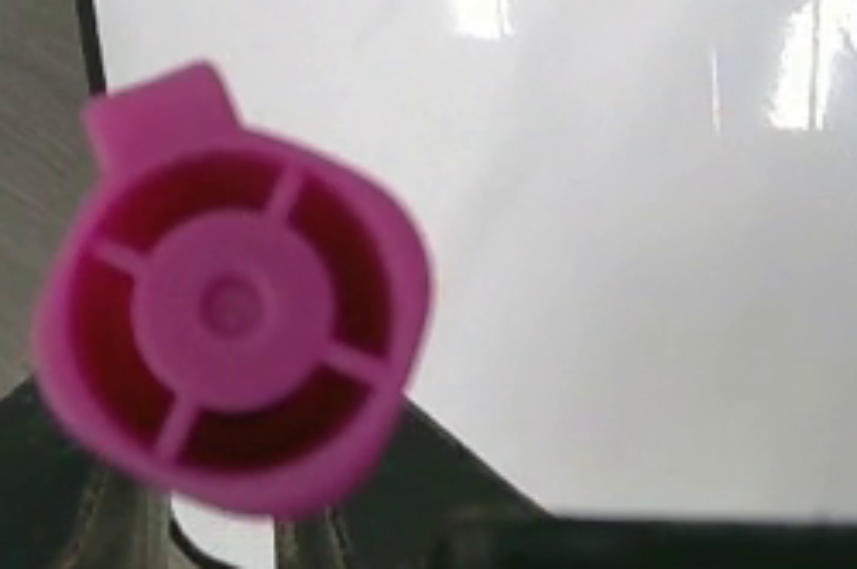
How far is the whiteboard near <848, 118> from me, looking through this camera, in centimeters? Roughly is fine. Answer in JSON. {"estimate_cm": 23}
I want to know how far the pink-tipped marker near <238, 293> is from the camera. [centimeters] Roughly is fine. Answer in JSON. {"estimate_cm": 7}
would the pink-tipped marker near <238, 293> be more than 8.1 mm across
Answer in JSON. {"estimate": true}
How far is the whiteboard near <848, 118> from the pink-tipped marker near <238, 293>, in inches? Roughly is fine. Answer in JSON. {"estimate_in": 8}
